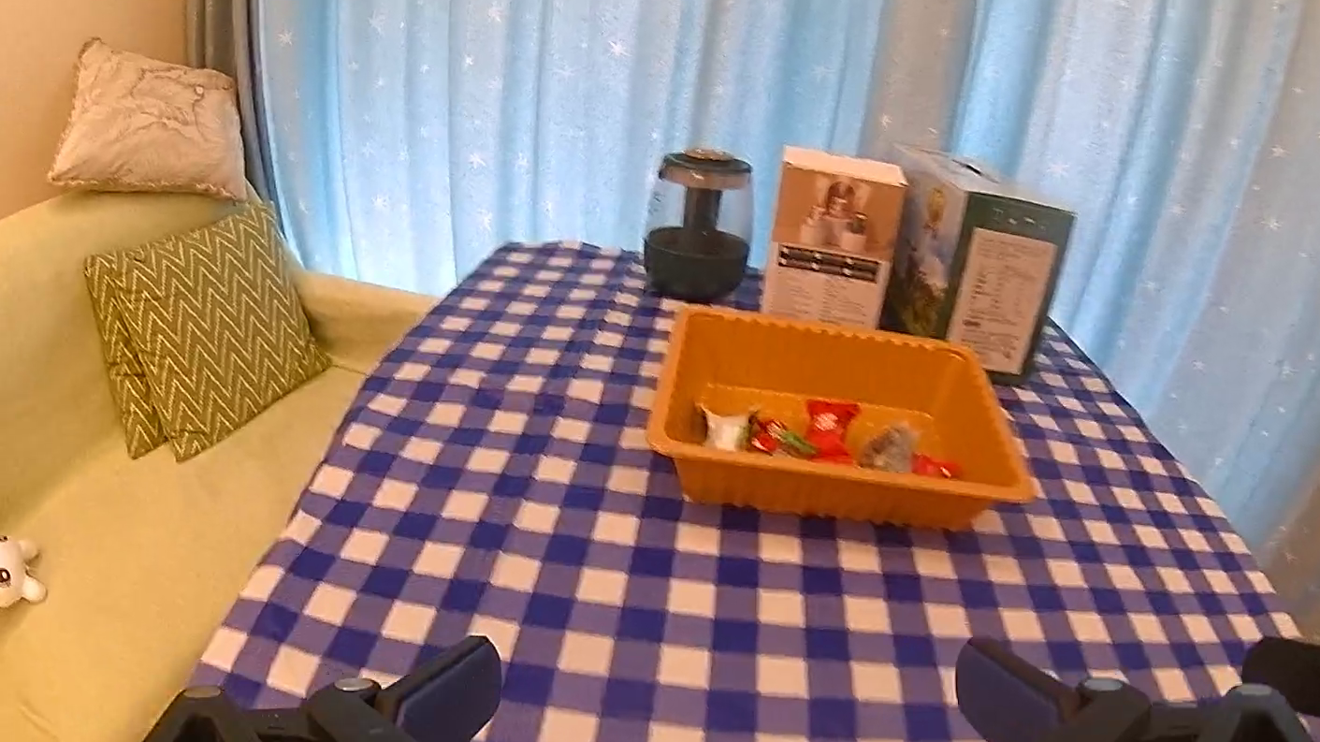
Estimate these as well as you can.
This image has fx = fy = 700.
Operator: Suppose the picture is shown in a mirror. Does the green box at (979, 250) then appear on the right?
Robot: no
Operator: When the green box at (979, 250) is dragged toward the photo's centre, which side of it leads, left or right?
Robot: left
